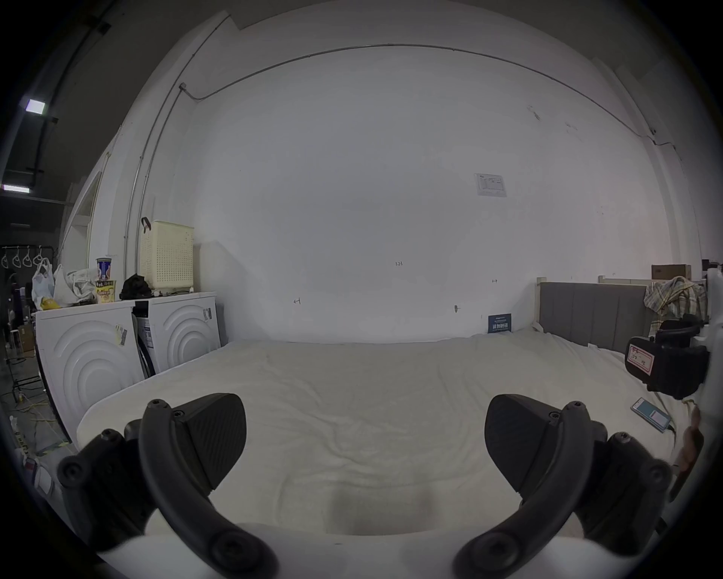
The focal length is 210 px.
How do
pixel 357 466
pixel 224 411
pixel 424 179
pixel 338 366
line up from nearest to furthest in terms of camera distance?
pixel 224 411, pixel 357 466, pixel 338 366, pixel 424 179

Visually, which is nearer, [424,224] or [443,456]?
[443,456]

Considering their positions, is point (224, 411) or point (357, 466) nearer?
point (224, 411)

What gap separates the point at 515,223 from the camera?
1130 mm

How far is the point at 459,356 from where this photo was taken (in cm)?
86.3

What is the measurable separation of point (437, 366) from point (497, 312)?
69.3cm

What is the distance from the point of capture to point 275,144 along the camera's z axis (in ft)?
4.219

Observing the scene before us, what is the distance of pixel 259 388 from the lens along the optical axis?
2.077 feet

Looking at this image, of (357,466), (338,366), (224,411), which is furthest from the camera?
(338,366)

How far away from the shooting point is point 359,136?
1.217 metres

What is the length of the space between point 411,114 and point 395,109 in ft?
0.410

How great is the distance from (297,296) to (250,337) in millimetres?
478

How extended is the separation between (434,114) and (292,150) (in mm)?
1053

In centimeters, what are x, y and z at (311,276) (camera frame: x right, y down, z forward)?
(-30.7, -8.4, 129.2)

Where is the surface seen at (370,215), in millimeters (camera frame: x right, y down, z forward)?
(52, -446, 1238)

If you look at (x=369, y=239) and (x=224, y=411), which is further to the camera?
(x=369, y=239)

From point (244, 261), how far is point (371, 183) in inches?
39.28

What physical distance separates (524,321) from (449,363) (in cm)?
79.0

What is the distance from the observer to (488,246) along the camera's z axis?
3.819 feet

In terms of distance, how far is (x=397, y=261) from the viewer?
1.231 metres

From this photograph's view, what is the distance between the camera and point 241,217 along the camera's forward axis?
133.7 cm

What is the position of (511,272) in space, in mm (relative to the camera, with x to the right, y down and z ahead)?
(954, -114, 1151)

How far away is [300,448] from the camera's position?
376mm
